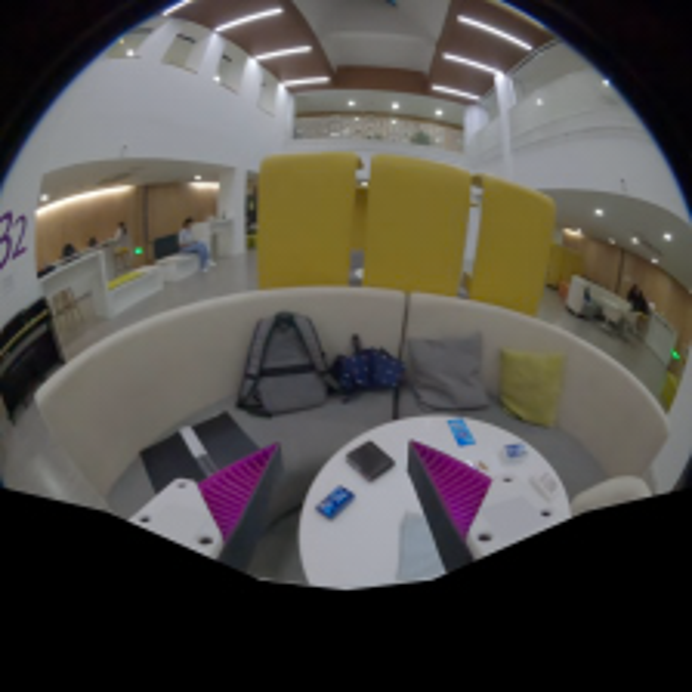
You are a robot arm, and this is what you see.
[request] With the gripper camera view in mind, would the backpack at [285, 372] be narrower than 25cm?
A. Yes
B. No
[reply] B
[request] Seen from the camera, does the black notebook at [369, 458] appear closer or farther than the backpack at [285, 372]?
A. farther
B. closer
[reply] B
